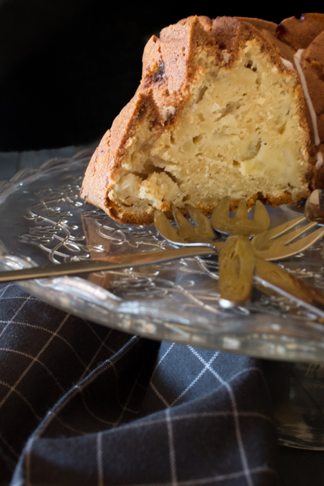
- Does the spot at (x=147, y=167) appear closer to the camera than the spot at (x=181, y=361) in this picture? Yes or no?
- No
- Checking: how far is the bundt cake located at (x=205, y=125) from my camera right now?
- 23.1 cm
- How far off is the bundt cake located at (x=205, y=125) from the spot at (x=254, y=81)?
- 2.6 cm
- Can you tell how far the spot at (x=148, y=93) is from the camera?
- 22.7 cm
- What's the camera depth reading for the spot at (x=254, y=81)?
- 23.0 cm
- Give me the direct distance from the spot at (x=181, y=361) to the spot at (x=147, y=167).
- 8.1 cm
